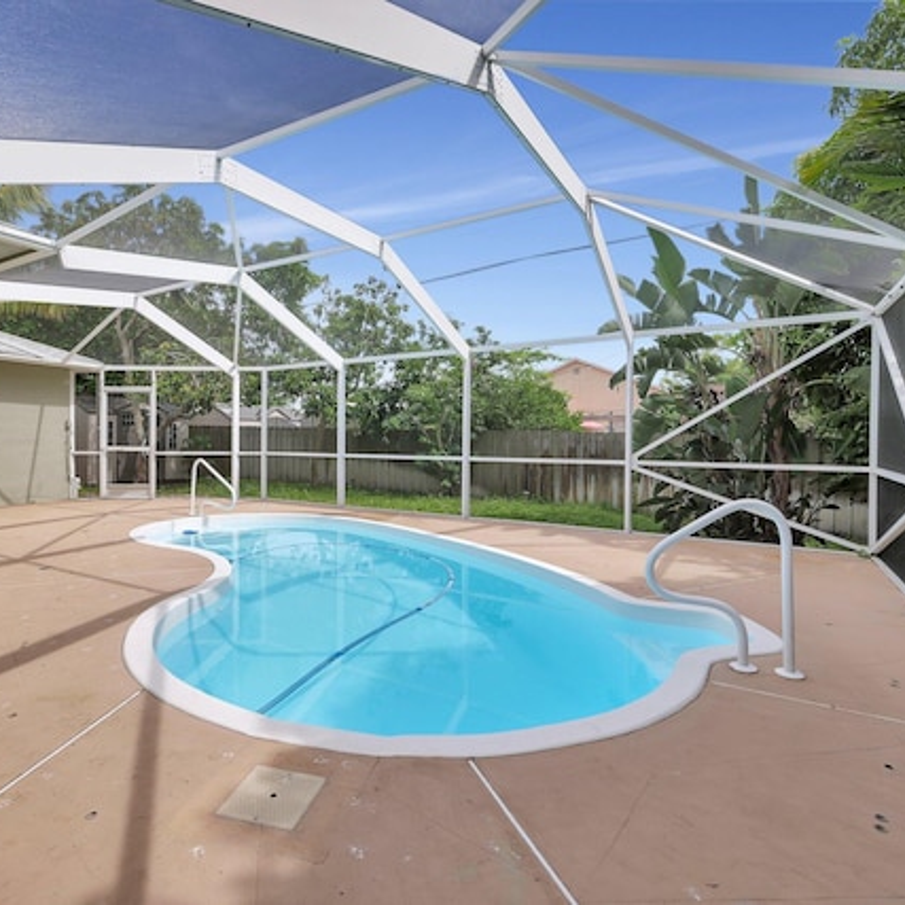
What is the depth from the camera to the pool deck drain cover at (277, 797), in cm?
211.9
